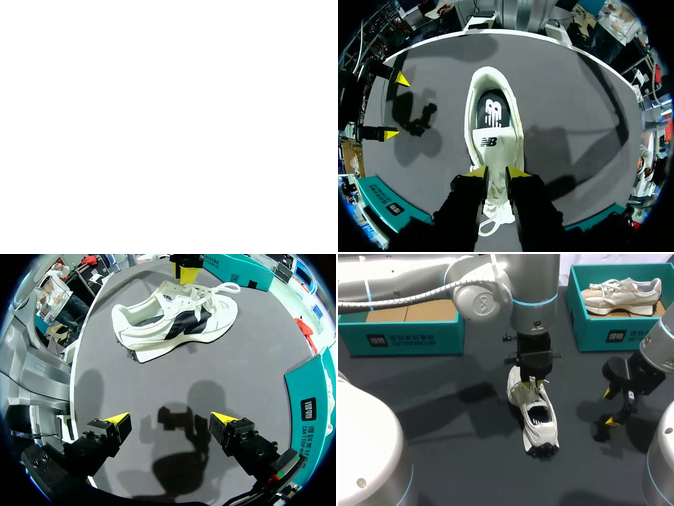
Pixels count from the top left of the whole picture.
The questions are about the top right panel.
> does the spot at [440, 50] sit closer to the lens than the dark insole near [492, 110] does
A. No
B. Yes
A.
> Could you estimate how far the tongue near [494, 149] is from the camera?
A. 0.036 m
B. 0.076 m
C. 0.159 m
C.
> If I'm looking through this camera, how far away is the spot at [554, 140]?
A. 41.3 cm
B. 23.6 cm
B.
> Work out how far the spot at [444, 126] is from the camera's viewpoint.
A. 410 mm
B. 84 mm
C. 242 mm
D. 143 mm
C.
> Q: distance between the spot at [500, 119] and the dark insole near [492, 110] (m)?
0.022 m
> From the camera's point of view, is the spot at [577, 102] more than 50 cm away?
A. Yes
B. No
B.
